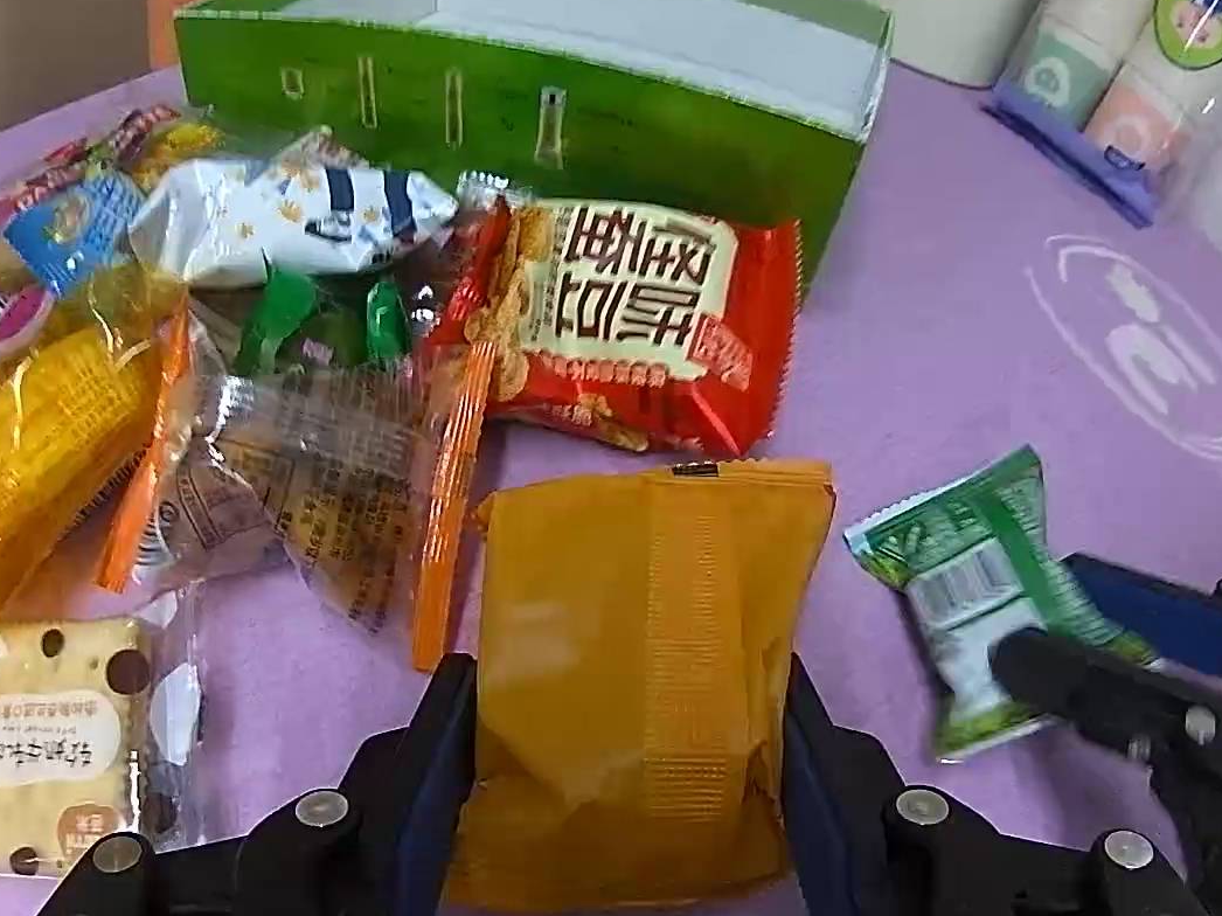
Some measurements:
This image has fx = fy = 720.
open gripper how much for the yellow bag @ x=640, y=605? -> about 4.6 cm
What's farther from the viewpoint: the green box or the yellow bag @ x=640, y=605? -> the green box
